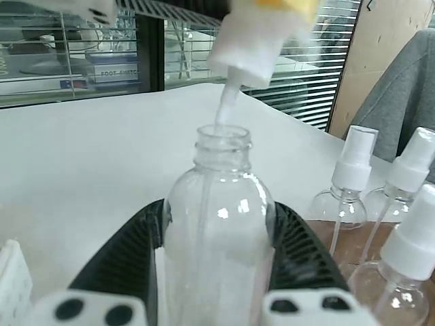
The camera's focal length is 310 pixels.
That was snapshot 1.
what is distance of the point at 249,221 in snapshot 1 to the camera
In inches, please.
Approximately 4in.
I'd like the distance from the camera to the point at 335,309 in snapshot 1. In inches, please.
Approximately 3in.
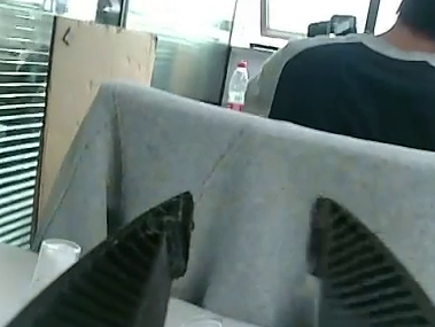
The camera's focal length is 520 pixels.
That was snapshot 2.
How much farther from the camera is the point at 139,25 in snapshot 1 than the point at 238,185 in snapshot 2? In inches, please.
8in.
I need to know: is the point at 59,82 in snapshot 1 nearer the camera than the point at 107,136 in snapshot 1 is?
No.
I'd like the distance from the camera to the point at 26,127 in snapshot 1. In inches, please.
Approximately 19in.
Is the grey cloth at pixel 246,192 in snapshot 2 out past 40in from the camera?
No.
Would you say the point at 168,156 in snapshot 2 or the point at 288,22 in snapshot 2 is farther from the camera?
The point at 288,22 in snapshot 2.
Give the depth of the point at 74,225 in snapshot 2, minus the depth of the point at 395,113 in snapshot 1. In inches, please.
3in.
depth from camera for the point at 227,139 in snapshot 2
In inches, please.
Approximately 20in.
